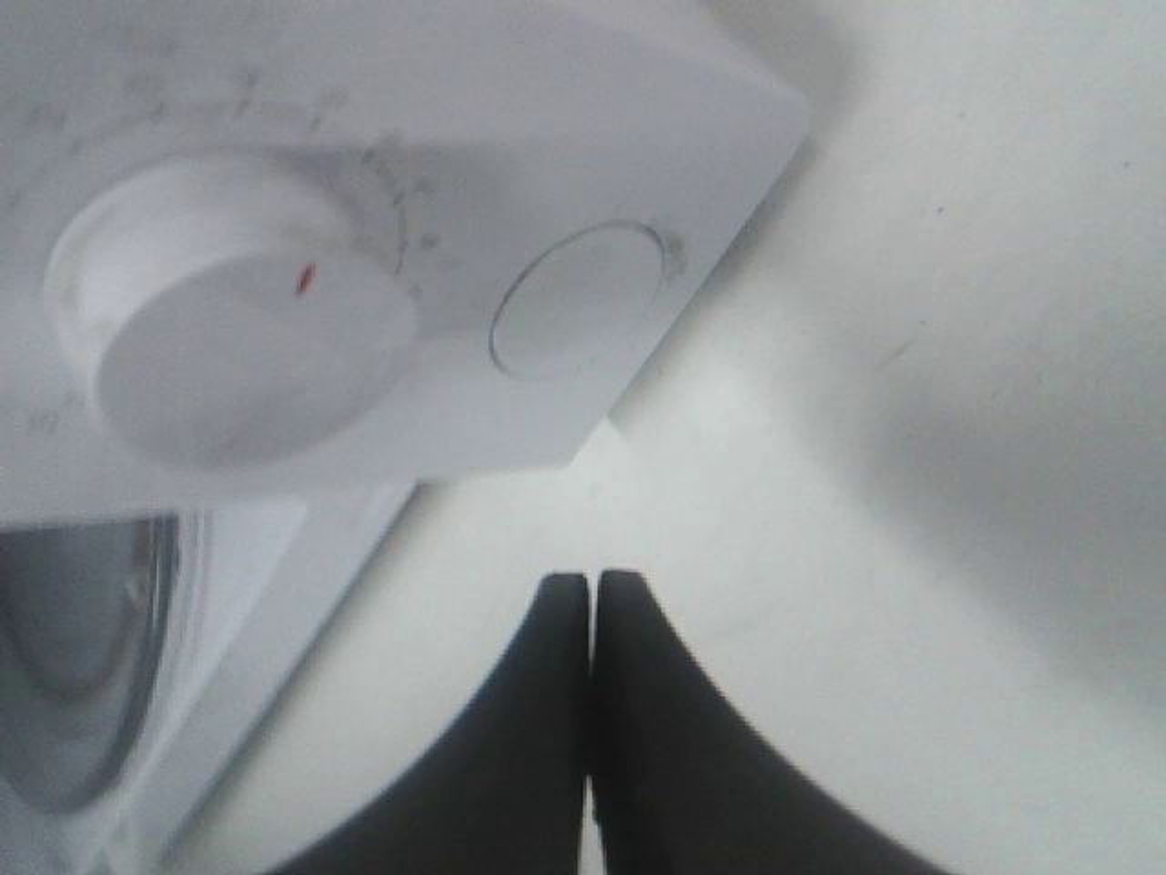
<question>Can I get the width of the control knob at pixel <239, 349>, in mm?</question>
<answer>About 33 millimeters</answer>
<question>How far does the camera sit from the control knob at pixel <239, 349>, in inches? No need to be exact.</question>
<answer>About 4 inches</answer>
